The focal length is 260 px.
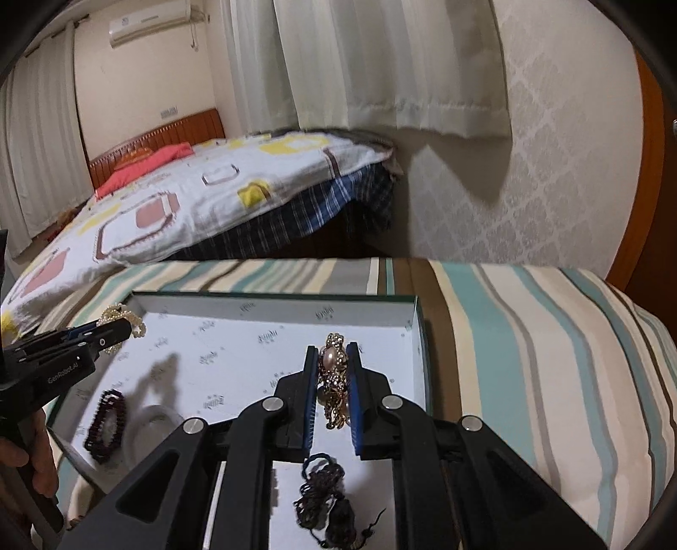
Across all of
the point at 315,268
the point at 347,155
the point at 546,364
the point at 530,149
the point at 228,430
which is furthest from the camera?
the point at 347,155

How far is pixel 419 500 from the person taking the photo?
39 millimetres

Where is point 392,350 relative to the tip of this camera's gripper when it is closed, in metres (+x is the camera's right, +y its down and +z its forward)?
(0.048, 0.011, 0.068)

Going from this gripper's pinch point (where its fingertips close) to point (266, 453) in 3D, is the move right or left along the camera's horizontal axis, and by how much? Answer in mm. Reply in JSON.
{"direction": "left", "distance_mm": 17}

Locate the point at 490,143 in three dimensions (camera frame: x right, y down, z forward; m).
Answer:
(0.393, -0.360, 0.469)

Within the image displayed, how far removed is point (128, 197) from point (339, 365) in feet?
3.608

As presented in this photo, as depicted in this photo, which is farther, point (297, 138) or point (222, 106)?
point (222, 106)

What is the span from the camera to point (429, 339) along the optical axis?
19.6cm

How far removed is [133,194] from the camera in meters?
0.760

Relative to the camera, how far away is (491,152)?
0.481 metres

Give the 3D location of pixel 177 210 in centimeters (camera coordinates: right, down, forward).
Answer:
(-38.8, -20.2, 55.3)

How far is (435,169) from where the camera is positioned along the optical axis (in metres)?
0.656

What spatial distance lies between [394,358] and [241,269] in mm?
245

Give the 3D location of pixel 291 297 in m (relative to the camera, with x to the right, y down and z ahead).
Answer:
(-0.032, 0.006, 0.218)

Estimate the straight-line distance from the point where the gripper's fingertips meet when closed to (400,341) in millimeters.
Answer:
93

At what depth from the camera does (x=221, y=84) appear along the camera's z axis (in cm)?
163.7

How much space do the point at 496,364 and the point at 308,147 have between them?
786 mm

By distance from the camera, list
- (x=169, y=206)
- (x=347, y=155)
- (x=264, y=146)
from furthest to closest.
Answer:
(x=264, y=146)
(x=347, y=155)
(x=169, y=206)

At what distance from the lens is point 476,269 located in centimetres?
29.6

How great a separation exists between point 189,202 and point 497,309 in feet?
2.227

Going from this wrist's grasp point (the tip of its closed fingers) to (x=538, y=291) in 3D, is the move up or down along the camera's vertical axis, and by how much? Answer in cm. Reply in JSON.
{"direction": "up", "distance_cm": 3.5}

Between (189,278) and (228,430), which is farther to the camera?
(189,278)

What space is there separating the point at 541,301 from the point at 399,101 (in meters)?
0.649

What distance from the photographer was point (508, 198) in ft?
1.671

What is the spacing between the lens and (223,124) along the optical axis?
79.51 inches

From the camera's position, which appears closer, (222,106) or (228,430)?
(228,430)

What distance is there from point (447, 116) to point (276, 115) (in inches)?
32.86
